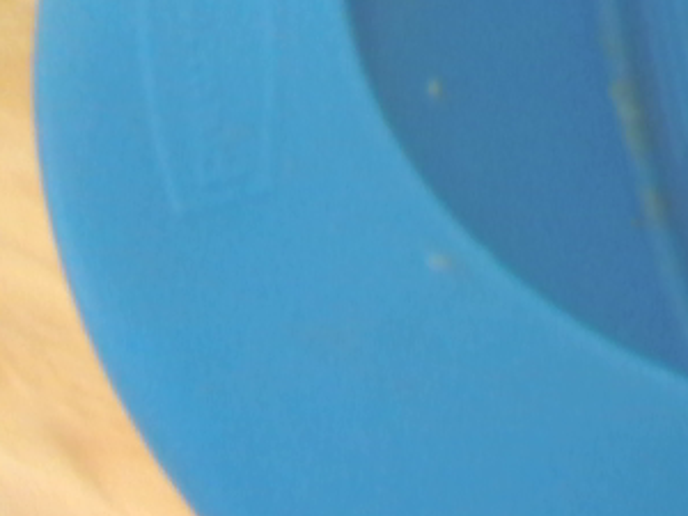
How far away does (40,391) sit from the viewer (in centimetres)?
49.8

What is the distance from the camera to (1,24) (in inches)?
21.39

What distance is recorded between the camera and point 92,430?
1.616 feet

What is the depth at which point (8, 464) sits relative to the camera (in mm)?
491

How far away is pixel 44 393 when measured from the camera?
49.8 cm

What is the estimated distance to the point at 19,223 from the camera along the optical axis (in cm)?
51.9

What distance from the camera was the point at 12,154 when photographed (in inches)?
20.75
